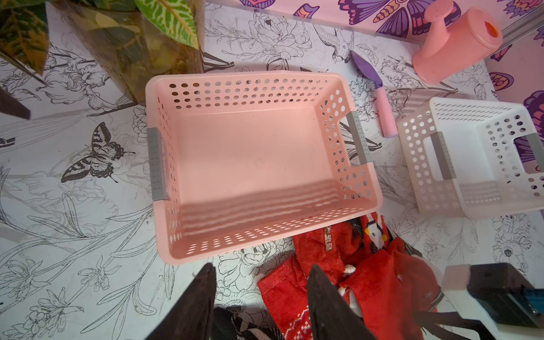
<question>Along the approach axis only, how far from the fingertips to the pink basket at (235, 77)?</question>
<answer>roughly 22.7 centimetres</answer>
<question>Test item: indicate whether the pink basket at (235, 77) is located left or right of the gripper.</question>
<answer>left</answer>
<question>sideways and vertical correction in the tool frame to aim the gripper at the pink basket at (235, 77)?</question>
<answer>3.8 centimetres left, then 7.2 centimetres up</answer>
